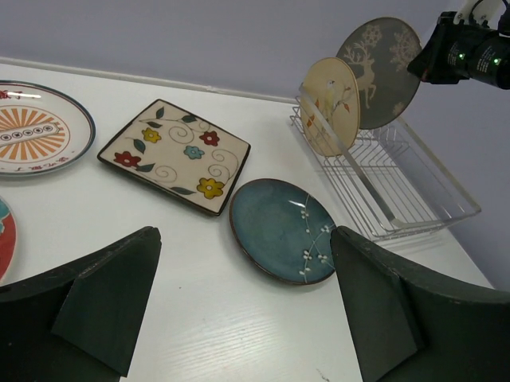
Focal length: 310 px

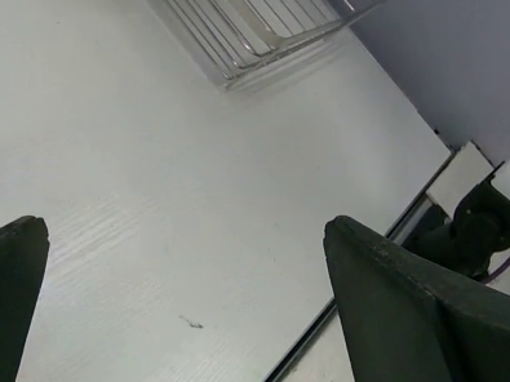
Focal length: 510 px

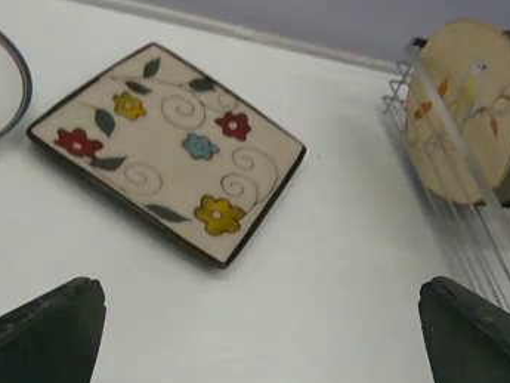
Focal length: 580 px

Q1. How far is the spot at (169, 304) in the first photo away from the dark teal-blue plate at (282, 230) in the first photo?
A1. Roughly 22.8 centimetres

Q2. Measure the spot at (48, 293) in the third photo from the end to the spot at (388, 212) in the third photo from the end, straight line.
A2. Roughly 56.7 centimetres

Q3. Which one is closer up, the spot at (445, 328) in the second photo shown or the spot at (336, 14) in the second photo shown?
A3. The spot at (445, 328) in the second photo shown

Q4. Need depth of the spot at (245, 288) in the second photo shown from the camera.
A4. Roughly 46.5 centimetres

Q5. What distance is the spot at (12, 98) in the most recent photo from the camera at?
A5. Roughly 52.3 centimetres

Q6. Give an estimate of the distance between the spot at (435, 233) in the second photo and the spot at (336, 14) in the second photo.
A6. Roughly 38.9 centimetres

